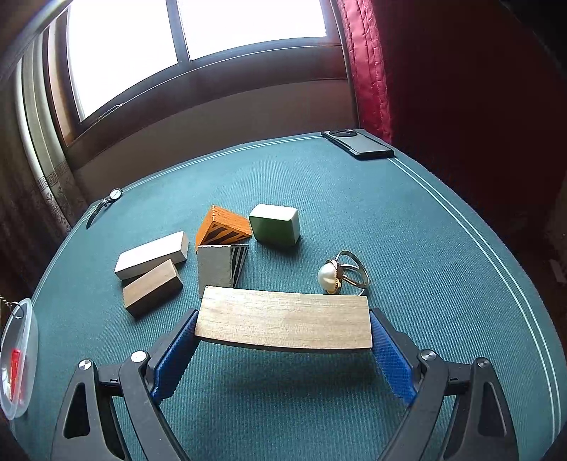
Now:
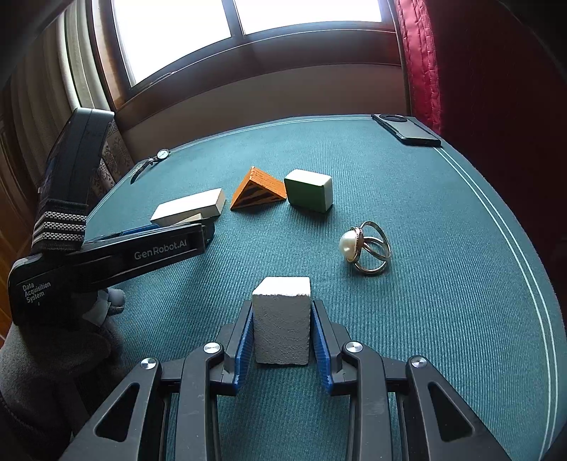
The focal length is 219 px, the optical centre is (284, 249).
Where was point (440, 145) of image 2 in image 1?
[394, 155]
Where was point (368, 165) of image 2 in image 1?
[327, 188]
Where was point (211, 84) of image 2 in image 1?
[158, 115]
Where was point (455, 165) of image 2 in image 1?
[411, 173]
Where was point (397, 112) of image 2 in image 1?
[345, 126]
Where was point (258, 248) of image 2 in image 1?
hidden
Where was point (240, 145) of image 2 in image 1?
[194, 180]
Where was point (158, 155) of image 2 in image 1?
[111, 195]
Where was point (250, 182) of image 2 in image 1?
[213, 223]
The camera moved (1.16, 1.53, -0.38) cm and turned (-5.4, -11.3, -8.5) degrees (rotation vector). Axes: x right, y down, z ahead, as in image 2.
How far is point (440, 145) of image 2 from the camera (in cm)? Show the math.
Same point in image 1: (394, 155)
Lens distortion: too large to triangulate
Estimated depth ≈ 26.2 cm
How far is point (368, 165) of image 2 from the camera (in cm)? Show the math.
Same point in image 1: (327, 188)
Lens distortion: too large to triangulate
Estimated depth ≈ 23.8 cm
